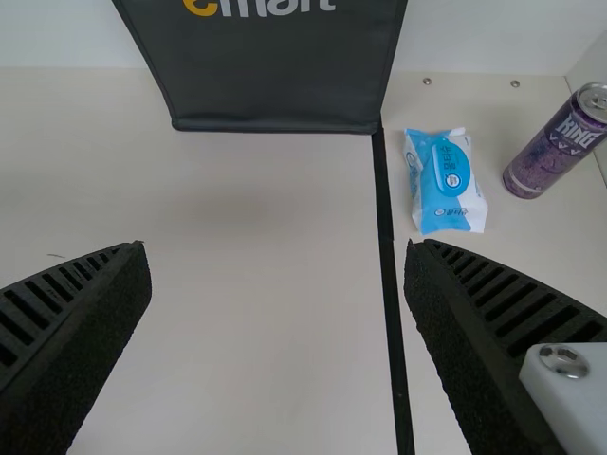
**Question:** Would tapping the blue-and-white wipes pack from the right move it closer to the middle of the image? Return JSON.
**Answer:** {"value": "yes"}

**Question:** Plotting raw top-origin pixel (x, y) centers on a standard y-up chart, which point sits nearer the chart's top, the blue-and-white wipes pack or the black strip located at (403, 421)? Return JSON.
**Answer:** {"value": "the black strip"}

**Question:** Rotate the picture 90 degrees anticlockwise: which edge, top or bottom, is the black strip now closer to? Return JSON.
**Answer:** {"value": "top"}

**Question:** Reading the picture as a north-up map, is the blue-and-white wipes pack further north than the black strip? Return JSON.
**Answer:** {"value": "yes"}

